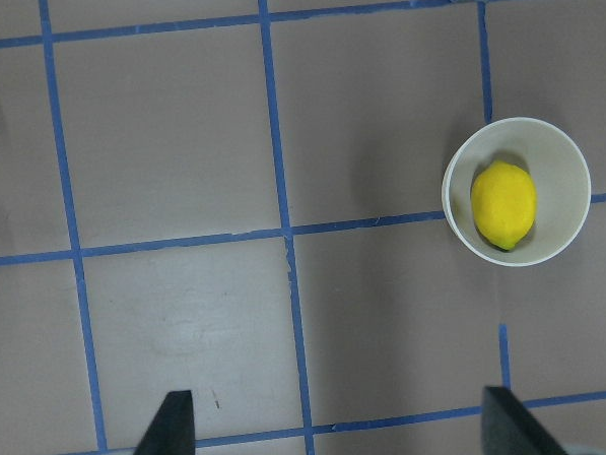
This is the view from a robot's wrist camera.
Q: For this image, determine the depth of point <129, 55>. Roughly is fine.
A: Approximately 52 cm.
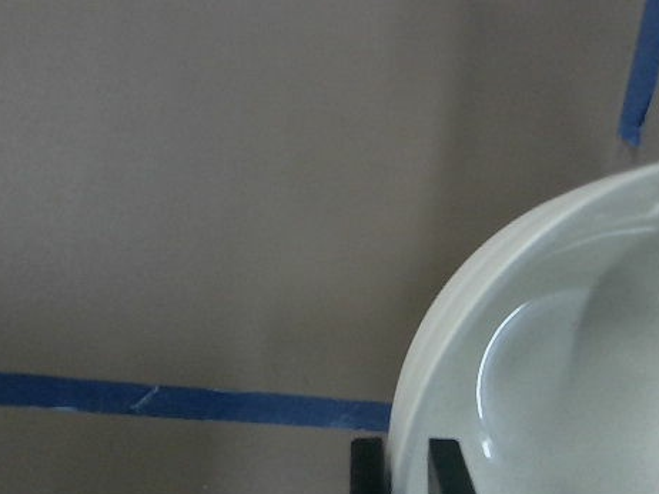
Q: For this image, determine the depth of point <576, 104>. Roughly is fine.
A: Approximately 20 cm.
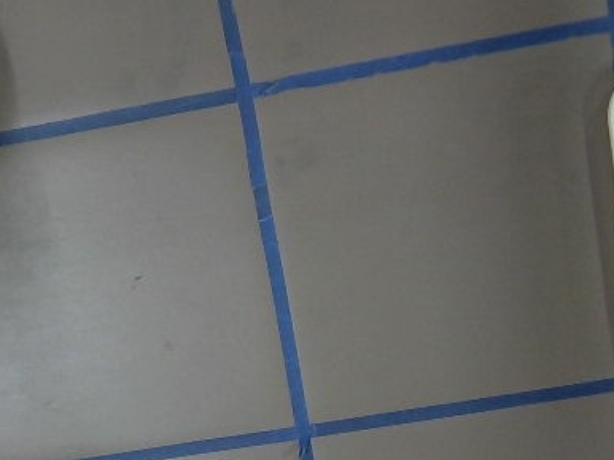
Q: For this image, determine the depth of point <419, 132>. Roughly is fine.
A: Approximately 49 cm.
